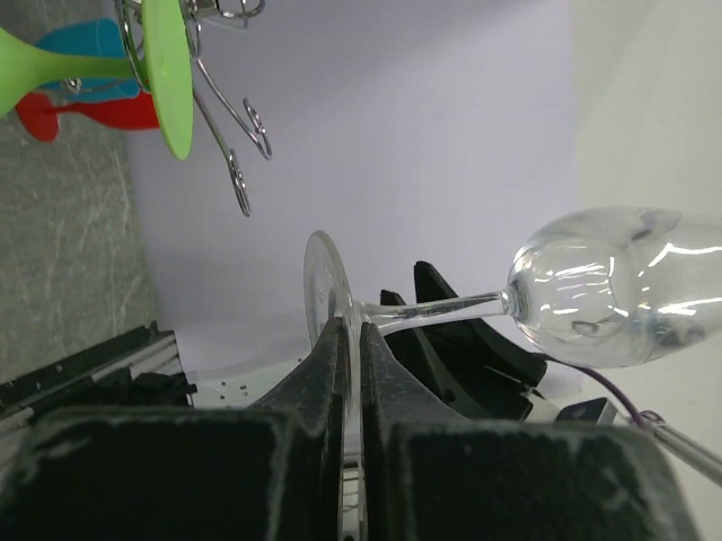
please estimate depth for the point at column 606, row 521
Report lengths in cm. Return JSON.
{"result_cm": 2.9}
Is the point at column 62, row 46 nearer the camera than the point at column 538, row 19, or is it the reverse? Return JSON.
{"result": "point at column 62, row 46"}
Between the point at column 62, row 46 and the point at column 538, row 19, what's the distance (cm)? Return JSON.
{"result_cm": 79.5}
